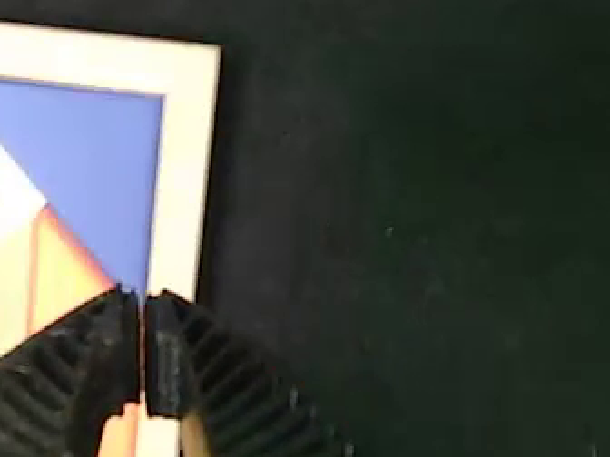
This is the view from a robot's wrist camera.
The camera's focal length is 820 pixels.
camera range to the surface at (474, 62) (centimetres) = 18.0
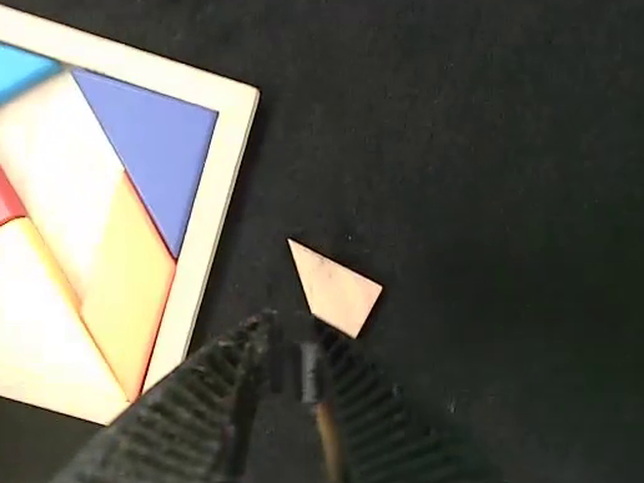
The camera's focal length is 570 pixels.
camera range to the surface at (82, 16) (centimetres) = 17.9
